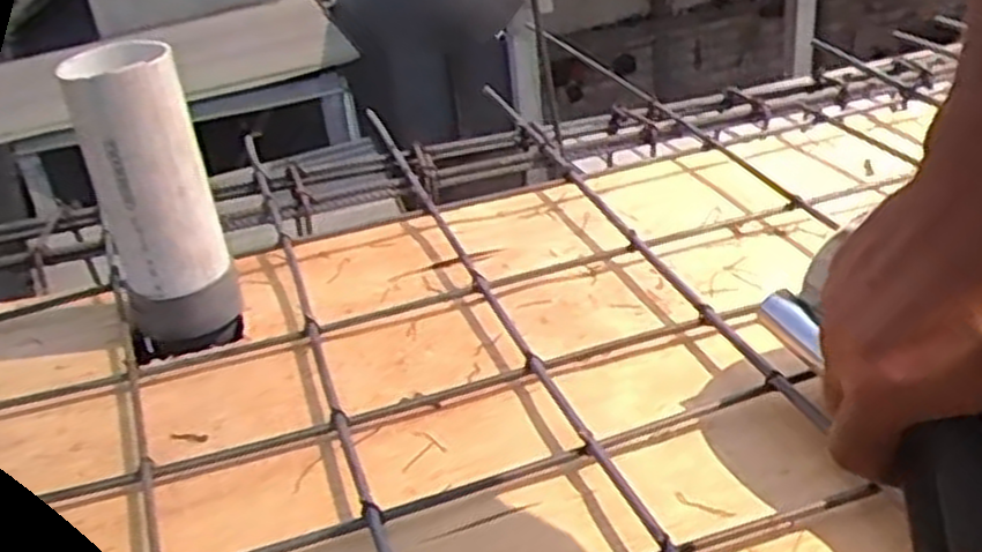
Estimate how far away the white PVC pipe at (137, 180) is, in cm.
66.6
